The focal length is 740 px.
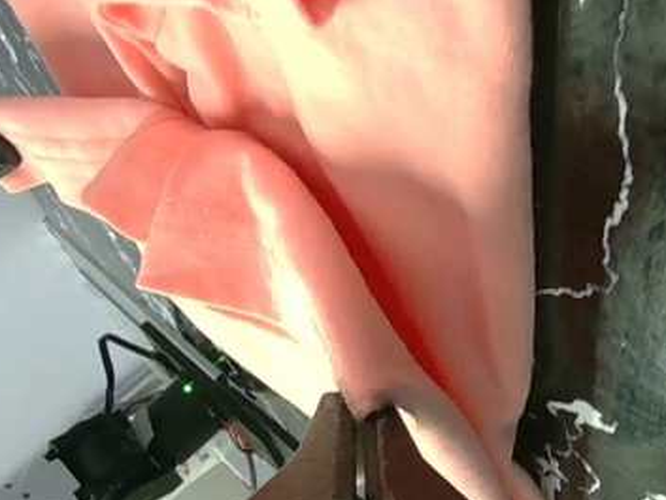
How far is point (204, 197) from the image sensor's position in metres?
0.193

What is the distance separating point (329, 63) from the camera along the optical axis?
141 mm

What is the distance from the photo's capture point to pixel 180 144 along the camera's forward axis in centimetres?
20.5

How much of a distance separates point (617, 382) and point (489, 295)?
3.5 cm

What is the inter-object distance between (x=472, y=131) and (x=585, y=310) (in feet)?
0.164

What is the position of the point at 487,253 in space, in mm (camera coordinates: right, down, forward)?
(31, 1, 147)

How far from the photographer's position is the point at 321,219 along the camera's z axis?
0.171m

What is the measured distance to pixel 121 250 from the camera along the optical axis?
0.561 meters

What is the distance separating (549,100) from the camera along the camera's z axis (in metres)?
0.121

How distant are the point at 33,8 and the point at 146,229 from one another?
9.9 centimetres

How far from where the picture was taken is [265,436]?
601mm

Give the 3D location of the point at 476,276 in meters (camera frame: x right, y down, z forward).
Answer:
(0.030, 0.006, 0.155)

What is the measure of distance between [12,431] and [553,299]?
36.96 inches

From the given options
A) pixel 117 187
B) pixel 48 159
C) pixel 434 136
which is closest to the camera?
pixel 434 136

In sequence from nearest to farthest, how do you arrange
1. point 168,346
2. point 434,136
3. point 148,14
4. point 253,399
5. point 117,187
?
point 434,136, point 148,14, point 117,187, point 253,399, point 168,346

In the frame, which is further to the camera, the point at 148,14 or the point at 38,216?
the point at 38,216

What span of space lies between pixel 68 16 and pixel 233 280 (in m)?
0.113

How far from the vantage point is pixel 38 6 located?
0.253 meters

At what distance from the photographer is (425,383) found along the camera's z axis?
5.76 inches

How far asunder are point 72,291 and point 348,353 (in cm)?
84.1

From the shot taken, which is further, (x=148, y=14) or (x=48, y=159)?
(x=48, y=159)

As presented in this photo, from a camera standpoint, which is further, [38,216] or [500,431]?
[38,216]

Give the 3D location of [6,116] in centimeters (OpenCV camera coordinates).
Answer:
(-11.4, -4.7, 26.8)
